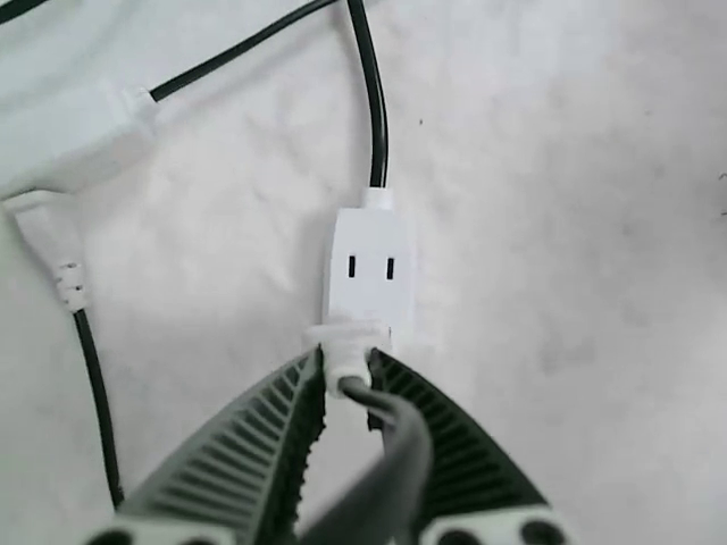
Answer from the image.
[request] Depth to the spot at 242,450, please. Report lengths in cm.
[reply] The depth is 9.5 cm.
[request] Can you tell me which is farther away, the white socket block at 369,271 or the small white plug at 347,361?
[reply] The white socket block lies farther out.
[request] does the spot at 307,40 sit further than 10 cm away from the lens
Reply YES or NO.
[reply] YES
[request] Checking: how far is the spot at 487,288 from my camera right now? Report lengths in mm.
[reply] About 176 mm.
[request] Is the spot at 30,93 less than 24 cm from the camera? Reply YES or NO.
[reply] YES
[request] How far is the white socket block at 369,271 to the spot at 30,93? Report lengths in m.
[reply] They're about 0.129 m apart.
